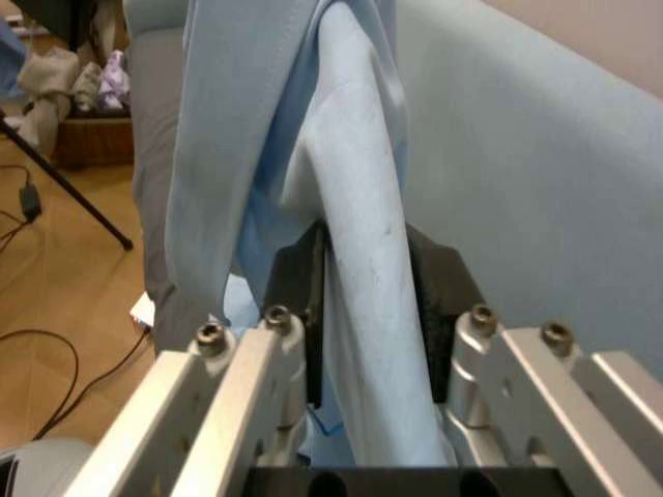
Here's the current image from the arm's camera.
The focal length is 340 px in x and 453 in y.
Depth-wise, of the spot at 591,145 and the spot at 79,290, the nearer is the spot at 591,145.
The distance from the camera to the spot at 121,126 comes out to 134.9 centimetres.
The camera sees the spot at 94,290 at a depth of 115.4 centimetres.
